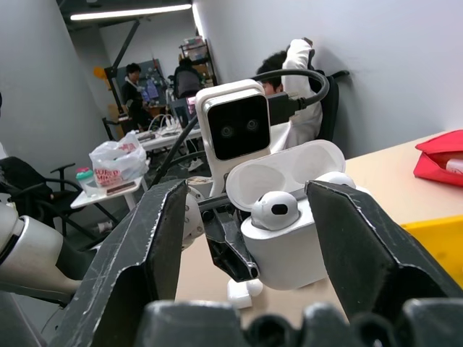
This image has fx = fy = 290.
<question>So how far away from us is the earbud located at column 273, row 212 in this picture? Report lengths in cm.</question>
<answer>12.6 centimetres</answer>
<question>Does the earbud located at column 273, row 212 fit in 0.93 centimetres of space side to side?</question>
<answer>no</answer>
